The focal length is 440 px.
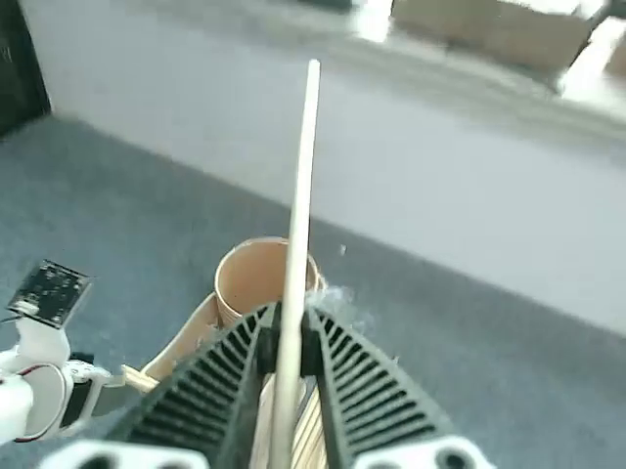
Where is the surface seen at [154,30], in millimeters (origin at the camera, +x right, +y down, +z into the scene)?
(-222, -265, 575)

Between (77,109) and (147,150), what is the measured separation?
0.431ft

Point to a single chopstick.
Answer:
(302, 175)

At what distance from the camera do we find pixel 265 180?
0.656 m

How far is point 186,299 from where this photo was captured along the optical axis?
52.4cm

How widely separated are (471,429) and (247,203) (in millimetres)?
428

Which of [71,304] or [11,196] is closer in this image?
[71,304]

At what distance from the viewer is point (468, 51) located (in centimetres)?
45.8

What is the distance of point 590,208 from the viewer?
0.503 m

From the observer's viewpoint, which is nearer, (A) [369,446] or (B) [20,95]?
(A) [369,446]

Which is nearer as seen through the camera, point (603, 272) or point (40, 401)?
point (40, 401)

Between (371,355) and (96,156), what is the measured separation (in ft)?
2.469

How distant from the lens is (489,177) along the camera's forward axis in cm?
52.4

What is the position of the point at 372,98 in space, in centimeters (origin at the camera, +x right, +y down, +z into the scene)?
(5.5, -16.1, 51.9)

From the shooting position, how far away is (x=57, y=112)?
30.22 inches

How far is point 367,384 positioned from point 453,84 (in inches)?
17.43

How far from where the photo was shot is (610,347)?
1.755 ft

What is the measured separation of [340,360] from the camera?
0.340 ft
